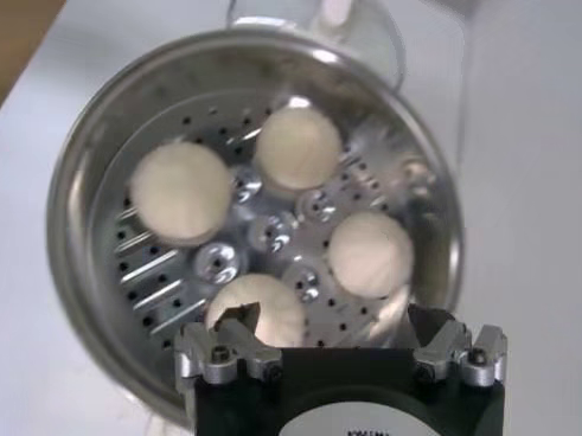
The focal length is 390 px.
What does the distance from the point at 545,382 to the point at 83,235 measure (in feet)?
1.966

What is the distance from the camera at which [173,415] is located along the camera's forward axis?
0.744 feet

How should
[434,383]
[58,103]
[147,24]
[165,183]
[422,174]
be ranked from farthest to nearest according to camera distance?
[147,24] > [58,103] > [422,174] > [165,183] > [434,383]

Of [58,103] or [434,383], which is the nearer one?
[434,383]

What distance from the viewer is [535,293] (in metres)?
0.566

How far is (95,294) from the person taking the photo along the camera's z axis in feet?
0.942

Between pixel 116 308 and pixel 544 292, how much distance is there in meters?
0.585

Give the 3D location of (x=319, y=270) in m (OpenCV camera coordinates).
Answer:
(0.026, 0.047, 0.347)

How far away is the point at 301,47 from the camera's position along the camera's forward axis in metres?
0.328

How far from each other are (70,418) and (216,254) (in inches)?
9.25

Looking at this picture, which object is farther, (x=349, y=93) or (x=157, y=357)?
(x=349, y=93)

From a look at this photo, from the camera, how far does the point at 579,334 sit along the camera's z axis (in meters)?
0.561

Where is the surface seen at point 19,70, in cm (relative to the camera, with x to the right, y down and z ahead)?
(-69.9, -38.1, 106.2)

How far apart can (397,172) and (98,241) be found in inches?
10.34

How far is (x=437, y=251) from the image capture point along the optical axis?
31.1 centimetres

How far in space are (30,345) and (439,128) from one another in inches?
23.93

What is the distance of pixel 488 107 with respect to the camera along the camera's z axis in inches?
26.09

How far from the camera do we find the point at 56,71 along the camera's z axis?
1.636 ft

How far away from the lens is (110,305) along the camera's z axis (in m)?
0.296

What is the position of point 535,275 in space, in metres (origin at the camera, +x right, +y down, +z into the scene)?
(0.375, 0.088, 0.576)

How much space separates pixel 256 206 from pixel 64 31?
38.3cm

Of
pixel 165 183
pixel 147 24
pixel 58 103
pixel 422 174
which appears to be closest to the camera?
pixel 165 183

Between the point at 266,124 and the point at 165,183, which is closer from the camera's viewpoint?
the point at 165,183
